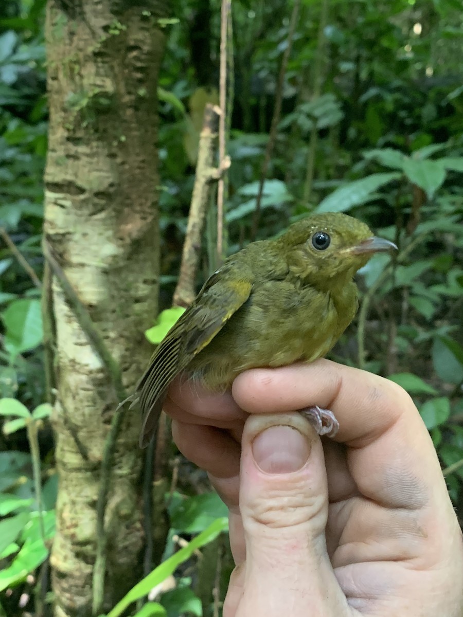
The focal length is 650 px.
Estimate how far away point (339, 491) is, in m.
0.202
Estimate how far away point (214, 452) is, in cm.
21.9
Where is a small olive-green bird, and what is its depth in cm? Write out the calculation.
Pixel: (266, 311)
Edge pixels: (140, 405), (371, 233)
Apparent size = sqrt((371 - 140)**2 + (405 - 233)**2) = 288 px
Actual size ~ 7.9 cm
Depth = focal length * actual size / apparent size = 650 * 7.9 / 288 = 17.8 cm
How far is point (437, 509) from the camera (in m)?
0.169
